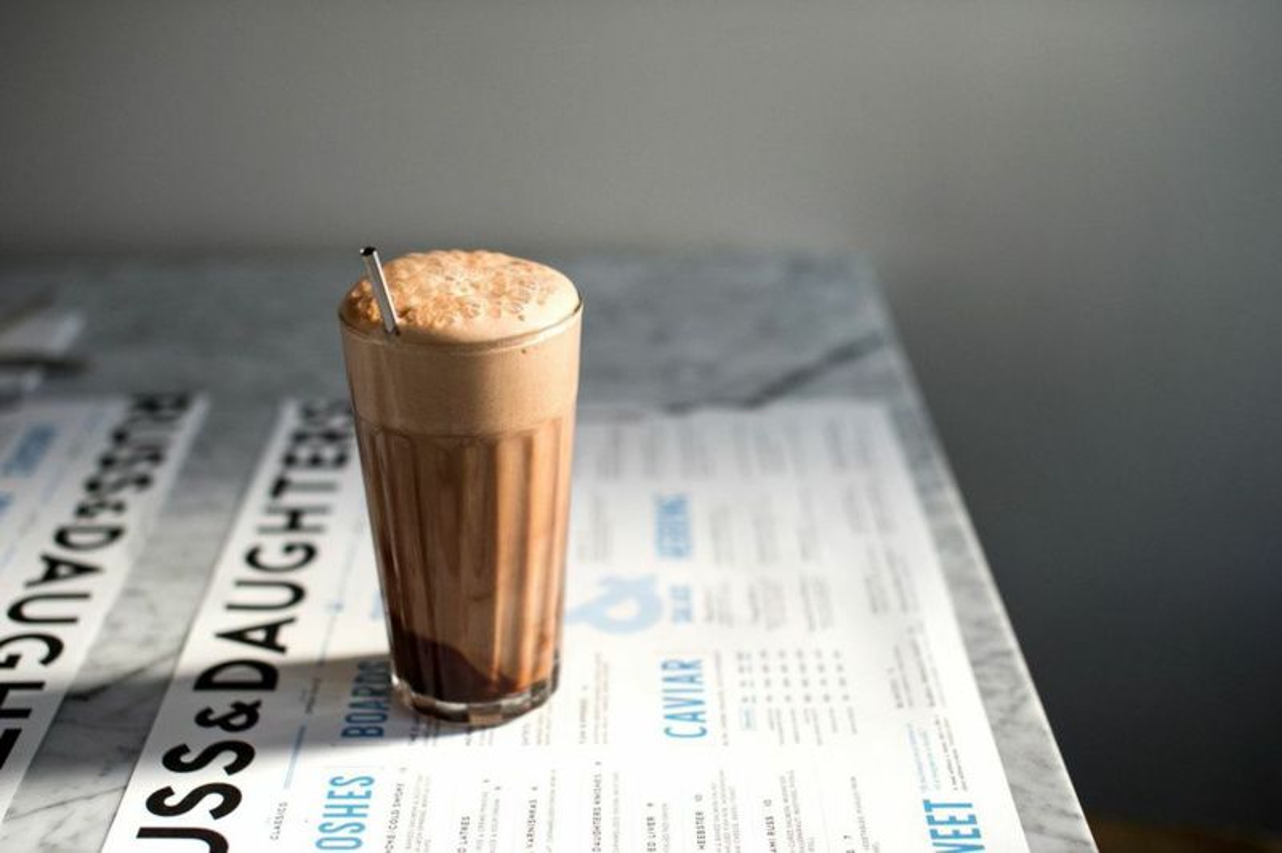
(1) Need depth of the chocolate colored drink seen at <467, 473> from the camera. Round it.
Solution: Roughly 76 cm
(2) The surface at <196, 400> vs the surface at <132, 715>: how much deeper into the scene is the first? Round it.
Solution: Roughly 25 cm
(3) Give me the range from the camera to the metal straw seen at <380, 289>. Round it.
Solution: Roughly 73 cm
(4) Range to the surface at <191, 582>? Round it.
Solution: Roughly 91 cm
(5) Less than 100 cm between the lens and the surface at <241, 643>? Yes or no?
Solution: Yes
